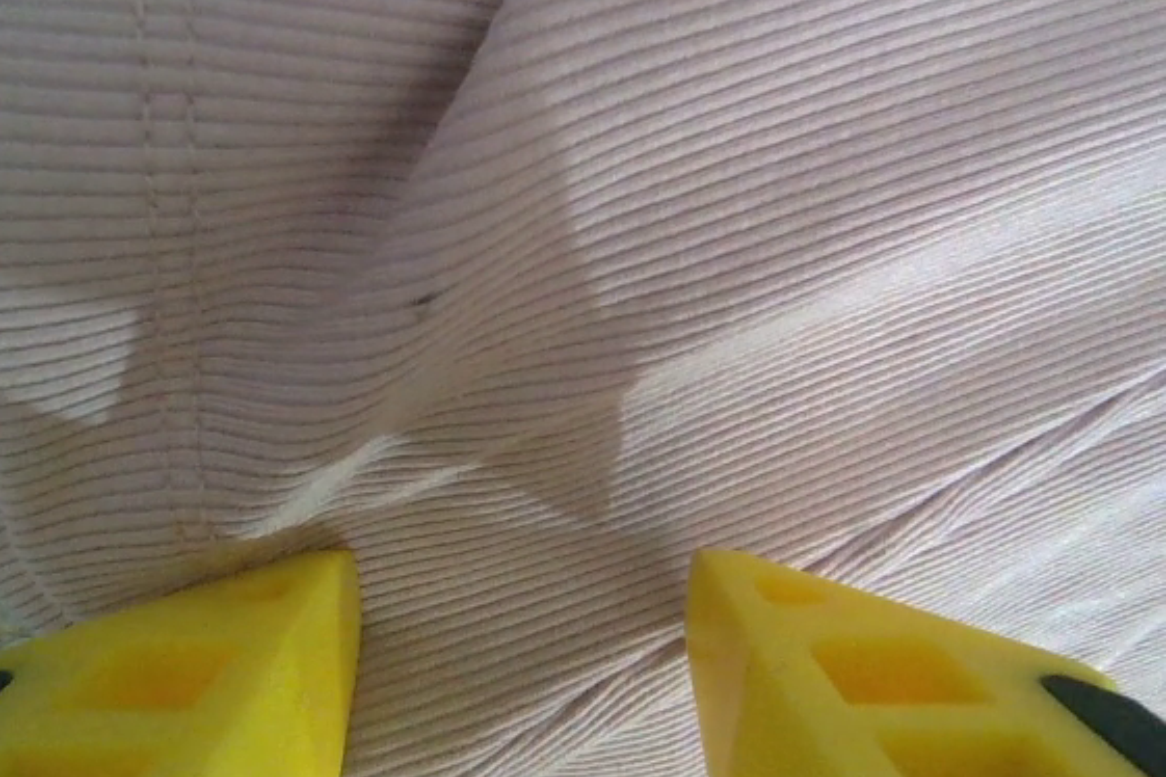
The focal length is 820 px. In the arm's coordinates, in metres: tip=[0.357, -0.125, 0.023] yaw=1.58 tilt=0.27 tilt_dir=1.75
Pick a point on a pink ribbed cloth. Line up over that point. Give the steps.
Pink ribbed cloth: at (724, 221)
Where the gripper would land: (522, 596)
Error right in the picture ≈ 0.018 m
Error up in the picture ≈ 0.045 m
Picture right, in the arm's axes = (cos(yaw), sin(yaw)) = (cos(1.58), sin(1.58)) = (-0.009, 1.000)
Picture up, in the arm's axes = (-sin(yaw), cos(yaw)) = (-1.000, -0.009)
Move = error right × picture right + error up × picture up = 0.018 × (-0.009, 1.000) + 0.045 × (-1.000, -0.009) = (-0.045, 0.018) m
Goal = tip + move = (0.357, -0.125) + (-0.045, 0.018) = (0.312, -0.107) m
Distance to move = √((-0.045)² + 0.018²) = 0.048 m
Lined up before the move (within 0.02 m)? 0.048 ≥ 0.02, so no
